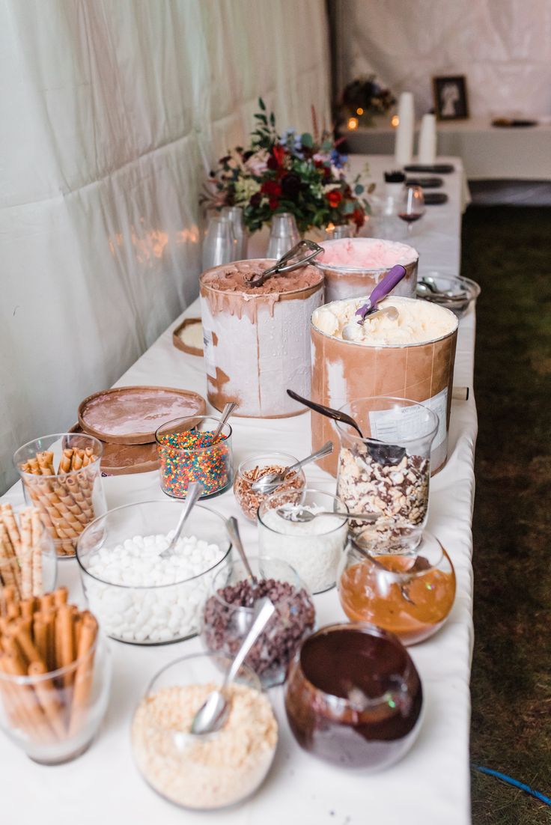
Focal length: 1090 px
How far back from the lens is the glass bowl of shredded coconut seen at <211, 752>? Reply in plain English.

The depth of the glass bowl of shredded coconut seen at <211, 752> is 1.035 m.

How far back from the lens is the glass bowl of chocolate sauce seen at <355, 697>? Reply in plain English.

The depth of the glass bowl of chocolate sauce seen at <355, 697> is 1.076 m.

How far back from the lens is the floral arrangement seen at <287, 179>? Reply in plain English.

The depth of the floral arrangement seen at <287, 179> is 2.373 m.

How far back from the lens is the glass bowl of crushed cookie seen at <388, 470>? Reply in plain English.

The depth of the glass bowl of crushed cookie seen at <388, 470> is 1.359 m.

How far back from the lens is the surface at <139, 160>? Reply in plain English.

The depth of the surface at <139, 160> is 2.088 m.

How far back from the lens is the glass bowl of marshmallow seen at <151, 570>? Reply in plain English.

The depth of the glass bowl of marshmallow seen at <151, 570> is 1.270 m.

